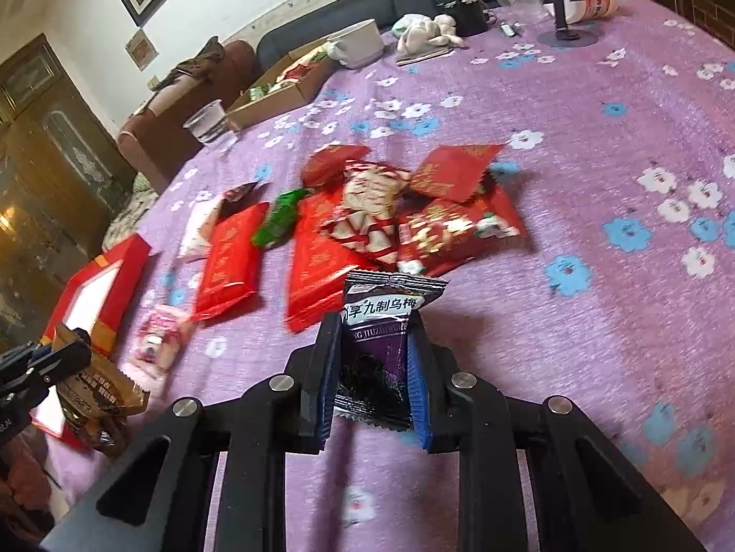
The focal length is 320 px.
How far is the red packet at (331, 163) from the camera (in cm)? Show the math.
True size ≈ 5.2 cm
Endpoints: (301, 180), (364, 145)
Size in pixels = √((364 − 301)² + (180 − 145)²) = 72 px
Depth = focal length × true size / size in pixels = 320 × 5.2 / 72 = 23.1 cm
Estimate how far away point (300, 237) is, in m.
0.208
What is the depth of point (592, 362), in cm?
9.8
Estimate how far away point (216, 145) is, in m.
0.479
